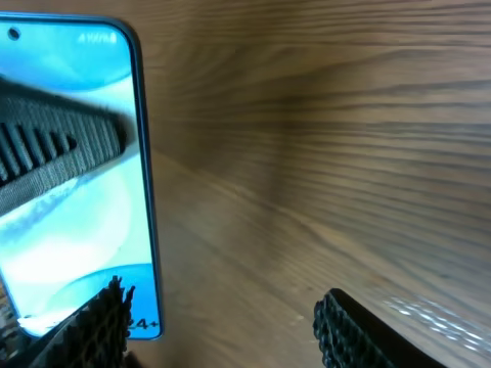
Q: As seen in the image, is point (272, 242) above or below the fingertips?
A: above
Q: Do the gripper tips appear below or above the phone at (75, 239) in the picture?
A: below
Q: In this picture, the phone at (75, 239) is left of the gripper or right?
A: left
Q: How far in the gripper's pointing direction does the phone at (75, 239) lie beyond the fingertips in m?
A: 0.047
